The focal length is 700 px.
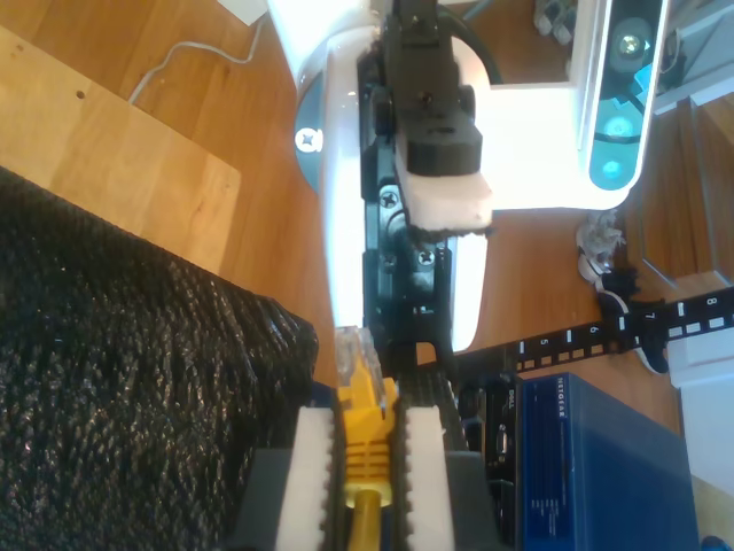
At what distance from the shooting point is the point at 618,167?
248mm

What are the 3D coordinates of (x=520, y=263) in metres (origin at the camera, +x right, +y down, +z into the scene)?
(0.540, -0.036, 2.614)

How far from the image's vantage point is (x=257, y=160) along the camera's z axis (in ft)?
6.255

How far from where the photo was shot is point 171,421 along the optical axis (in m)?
0.532

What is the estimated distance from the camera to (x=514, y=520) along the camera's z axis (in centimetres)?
51.6

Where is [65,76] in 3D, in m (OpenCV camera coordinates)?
(-0.288, -0.183, 0.656)

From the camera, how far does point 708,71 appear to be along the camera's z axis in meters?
3.626

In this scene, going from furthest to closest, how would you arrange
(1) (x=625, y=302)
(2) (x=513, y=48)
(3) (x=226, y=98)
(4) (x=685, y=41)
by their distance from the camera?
(4) (x=685, y=41) > (2) (x=513, y=48) > (1) (x=625, y=302) > (3) (x=226, y=98)

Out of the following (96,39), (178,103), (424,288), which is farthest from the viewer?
(178,103)

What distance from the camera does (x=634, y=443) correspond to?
582 mm

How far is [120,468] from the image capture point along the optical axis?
498mm

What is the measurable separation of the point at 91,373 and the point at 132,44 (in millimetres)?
1429

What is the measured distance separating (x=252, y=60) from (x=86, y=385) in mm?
1659

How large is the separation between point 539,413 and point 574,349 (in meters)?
0.060

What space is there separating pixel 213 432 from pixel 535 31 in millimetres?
3300

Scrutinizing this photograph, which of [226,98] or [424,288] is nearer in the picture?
[424,288]

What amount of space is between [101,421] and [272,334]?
16.8cm

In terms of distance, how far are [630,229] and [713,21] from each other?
1.419 m

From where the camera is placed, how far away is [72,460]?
0.476 metres

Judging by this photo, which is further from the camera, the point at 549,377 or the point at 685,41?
the point at 685,41

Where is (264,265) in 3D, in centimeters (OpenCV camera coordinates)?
(-29.2, -1.9, 183.0)

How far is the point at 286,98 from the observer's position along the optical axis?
204.9 cm

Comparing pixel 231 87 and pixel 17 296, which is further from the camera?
pixel 231 87
